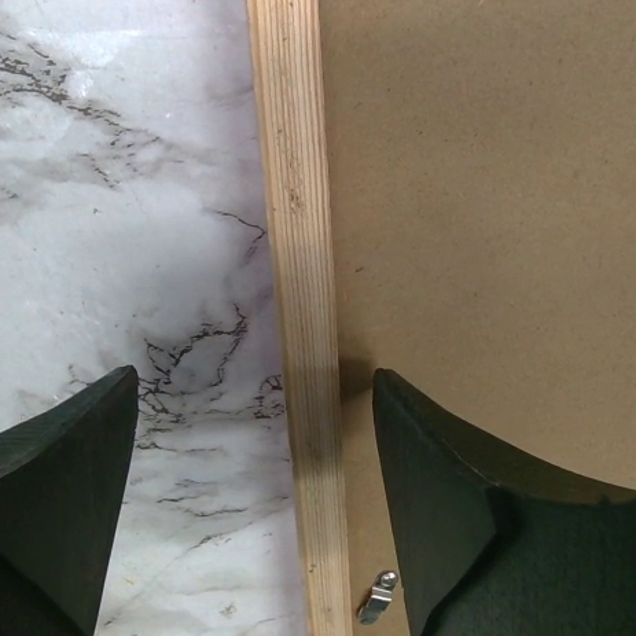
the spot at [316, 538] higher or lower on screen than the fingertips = lower
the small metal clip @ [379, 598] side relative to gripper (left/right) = right
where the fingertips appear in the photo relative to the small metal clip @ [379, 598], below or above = above
